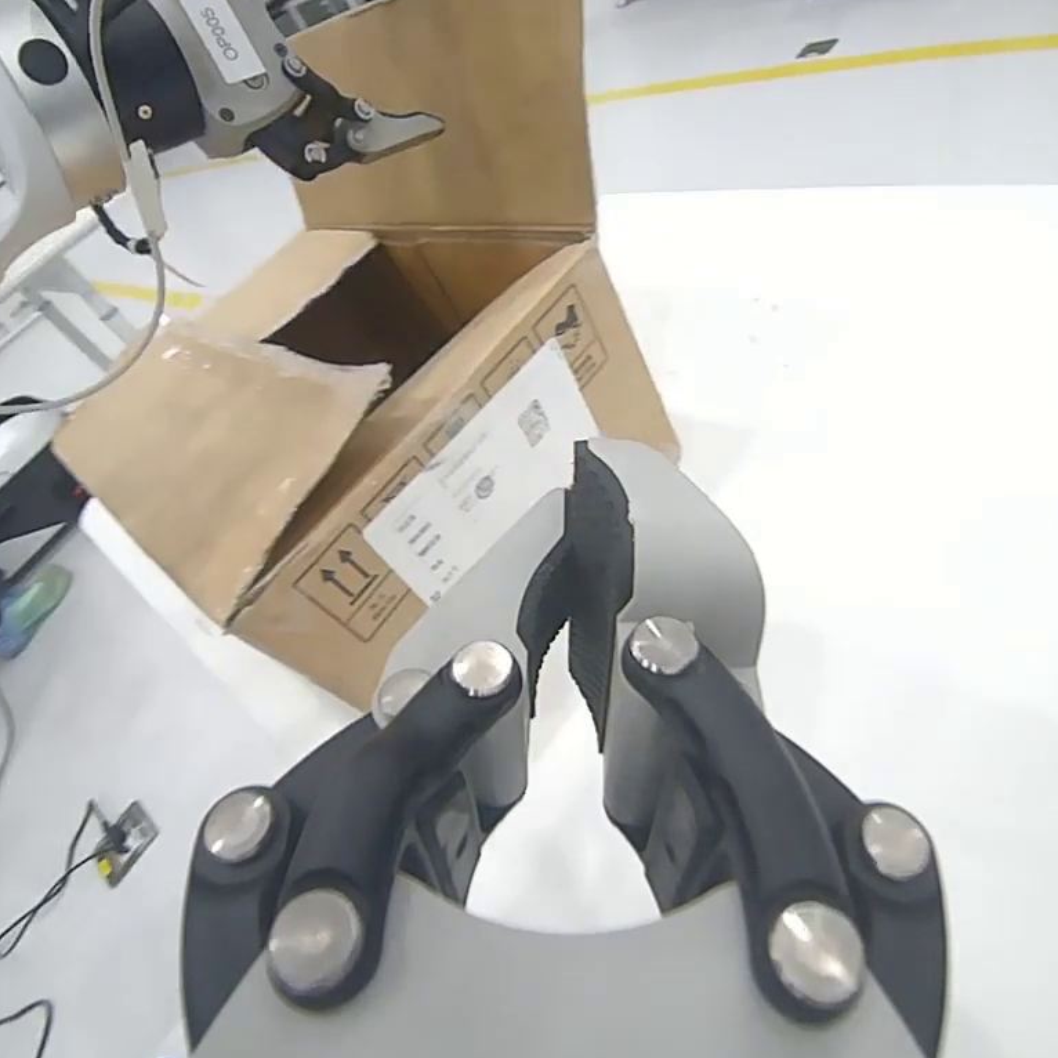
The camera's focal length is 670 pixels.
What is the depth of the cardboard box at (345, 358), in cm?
31.3
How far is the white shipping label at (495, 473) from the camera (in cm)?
32.1
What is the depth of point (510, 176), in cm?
34.2
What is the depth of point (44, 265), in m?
1.71
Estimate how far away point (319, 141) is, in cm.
30.1
